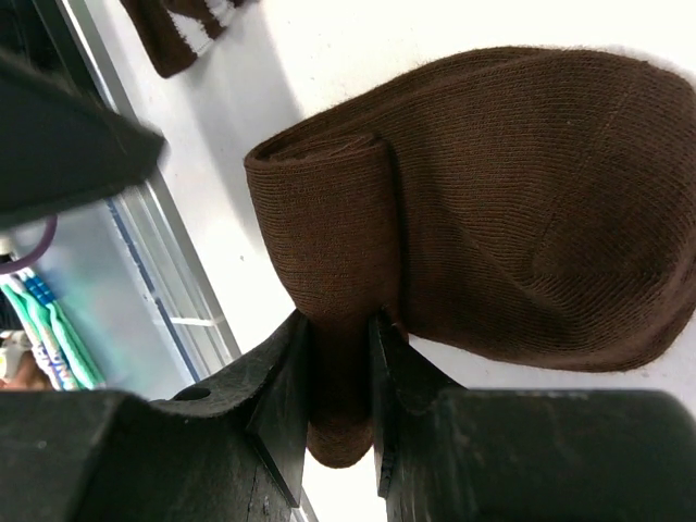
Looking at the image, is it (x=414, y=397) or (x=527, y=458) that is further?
(x=414, y=397)

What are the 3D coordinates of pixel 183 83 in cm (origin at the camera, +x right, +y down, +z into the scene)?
(-7.4, -7.5, 18.1)

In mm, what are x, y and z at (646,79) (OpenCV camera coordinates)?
(54, -33, 79)

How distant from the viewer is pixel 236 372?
0.281 ft

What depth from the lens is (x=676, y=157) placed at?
79 mm

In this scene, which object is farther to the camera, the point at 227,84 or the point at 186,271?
the point at 186,271

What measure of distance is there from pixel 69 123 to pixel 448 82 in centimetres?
8.2

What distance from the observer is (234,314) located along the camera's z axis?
246 mm

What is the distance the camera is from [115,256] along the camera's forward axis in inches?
12.51

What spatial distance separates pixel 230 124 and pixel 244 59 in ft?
0.095

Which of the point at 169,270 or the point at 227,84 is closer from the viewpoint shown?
the point at 227,84

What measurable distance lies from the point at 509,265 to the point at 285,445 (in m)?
0.067

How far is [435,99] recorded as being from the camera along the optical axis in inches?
4.08

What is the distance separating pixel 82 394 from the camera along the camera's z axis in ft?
0.113

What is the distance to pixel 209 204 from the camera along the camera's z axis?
21.1cm

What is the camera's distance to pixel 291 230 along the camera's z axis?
0.381 ft
